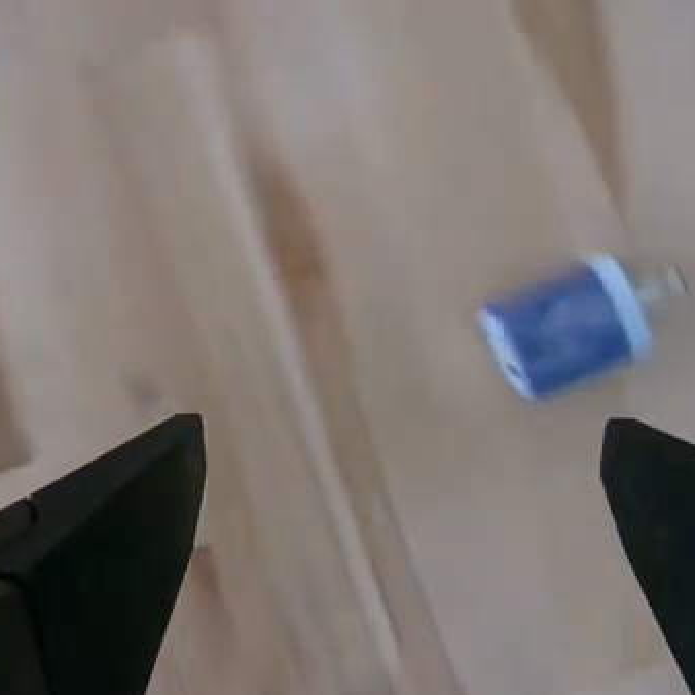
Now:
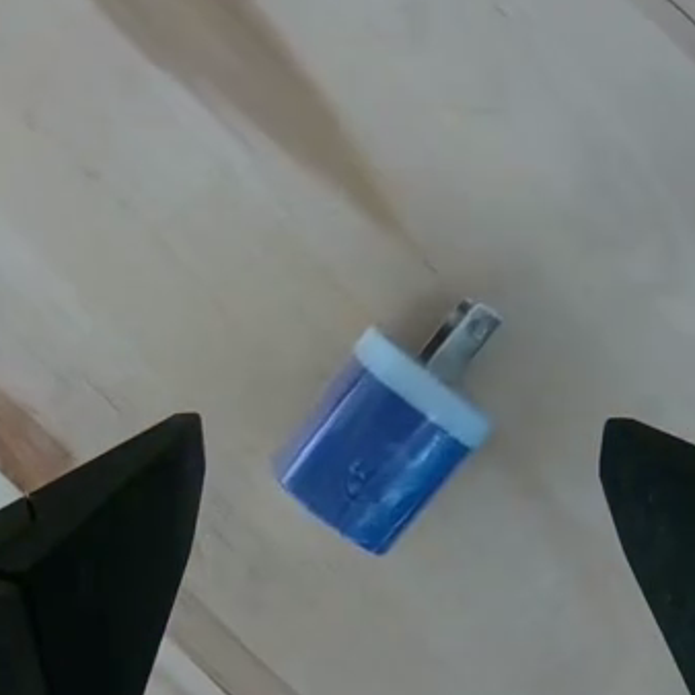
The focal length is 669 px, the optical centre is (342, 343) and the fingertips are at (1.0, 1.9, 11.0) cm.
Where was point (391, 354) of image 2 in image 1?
[617, 275]
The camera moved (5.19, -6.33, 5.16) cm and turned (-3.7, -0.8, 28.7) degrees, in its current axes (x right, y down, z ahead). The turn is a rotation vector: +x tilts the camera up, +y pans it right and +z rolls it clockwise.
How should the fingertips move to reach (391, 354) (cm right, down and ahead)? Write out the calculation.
Match in image 1: (617, 275)
Lens distortion: small
Corrected for the turn = (617, 275) rotated by (3.7, 0.8, -28.7) degrees = (553, 103)
Shift in y = 103 - 354 = -251 px
Pixels from centre = 103 - 343 = -240 px
Depth = (focal length * move down - pixels from centre * move ahead) / shift = (669 * (-6.33) - (-240) * 5.16) / (-251) = (-4234.77 - (-1238.4)) / (-251) = -2996.37 / (-251) = 11.9 cm
Right of the camera = (x - centre x) * depth / focal length = (391 - 342) * 11.9 / 669 = 0.9 cm
Down from the camera = (y - centre y) * depth / focal length = (354 - 343) * 11.9 / 669 = 0.2 cm
Offset = (right, down, depth) - fingertips = (0.9, 0.2, 11.9) - (1.0, 1.9, 11.0) = (-0.1, -1.7, 0.9) cm
Between the fingers? maybe
